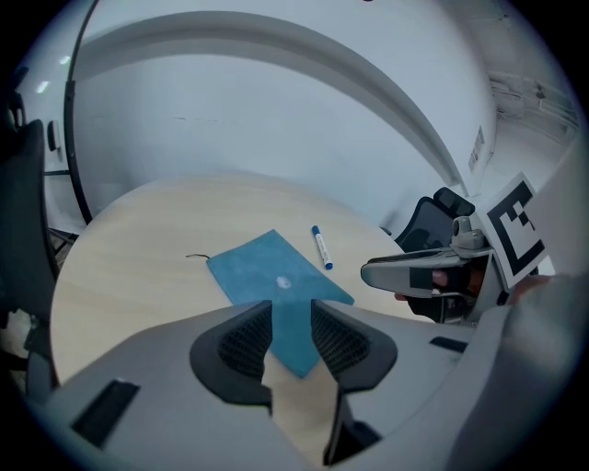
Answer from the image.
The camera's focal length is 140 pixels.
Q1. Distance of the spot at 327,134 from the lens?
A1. Maybe 67.5 centimeters.

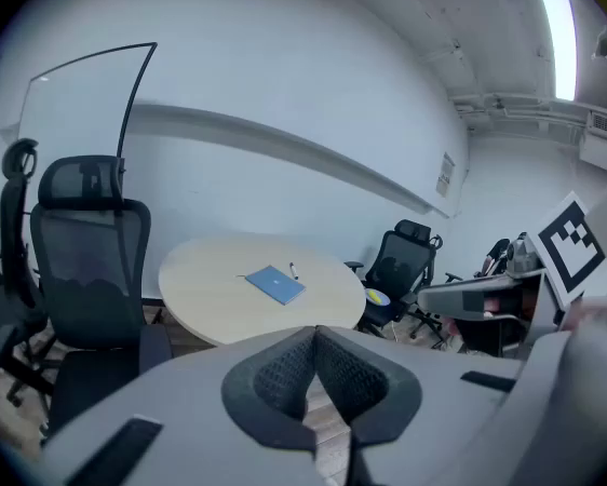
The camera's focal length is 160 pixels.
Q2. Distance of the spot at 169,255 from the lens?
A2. Maybe 65.1 centimeters.

